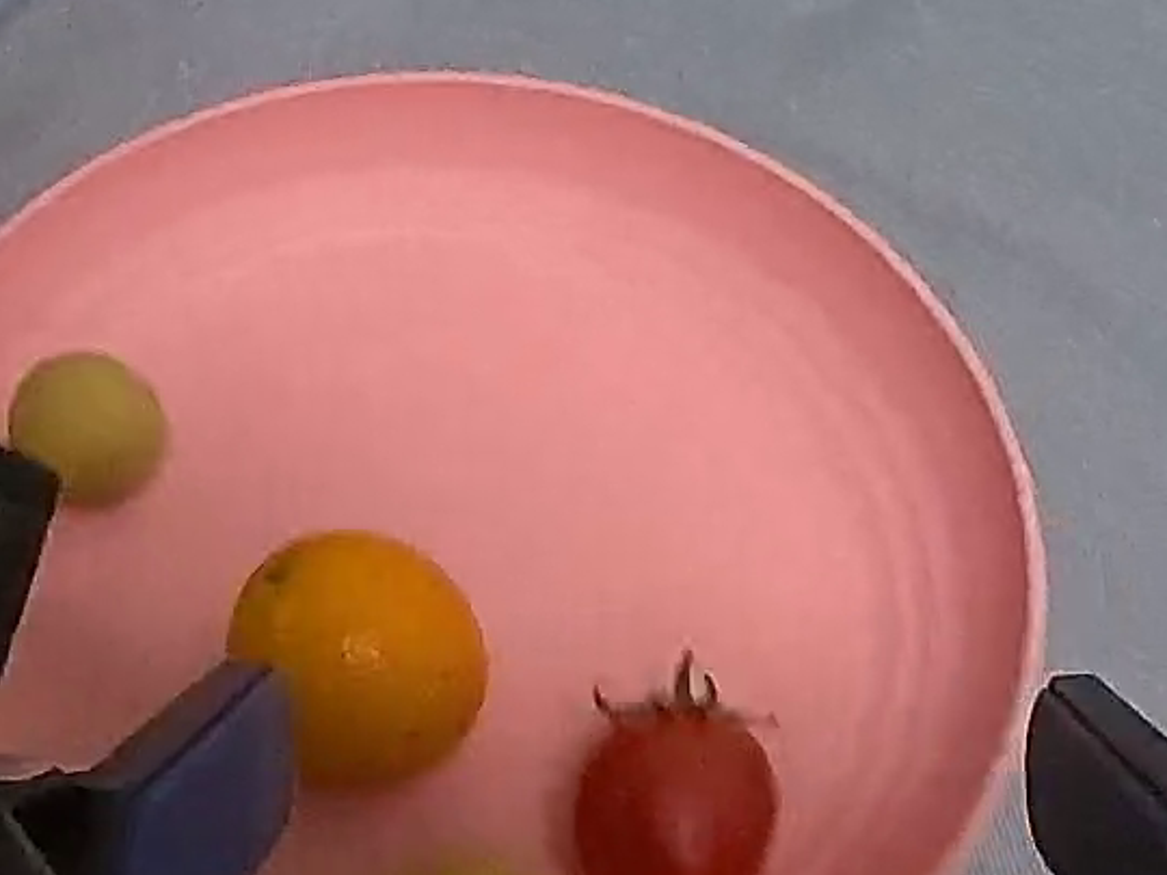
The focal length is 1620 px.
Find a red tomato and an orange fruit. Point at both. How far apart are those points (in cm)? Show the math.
Red tomato: pixel (673, 826), depth ≈ 22.6 cm
Orange fruit: pixel (372, 640), depth ≈ 22.8 cm
Difference across the image ≈ 5.1 cm
Depth difference = 22.8 - 22.6 = 0.2 cm
Total distance = sqrt(difference across the image^2 + depth difference^2) = sqrt(5.1^2 + 0.2^2) = 5.1 cm
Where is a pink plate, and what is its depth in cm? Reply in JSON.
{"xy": [552, 338], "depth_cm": 30.0}
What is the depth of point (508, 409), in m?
0.292
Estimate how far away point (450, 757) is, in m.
0.247
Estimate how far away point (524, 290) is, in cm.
30.6
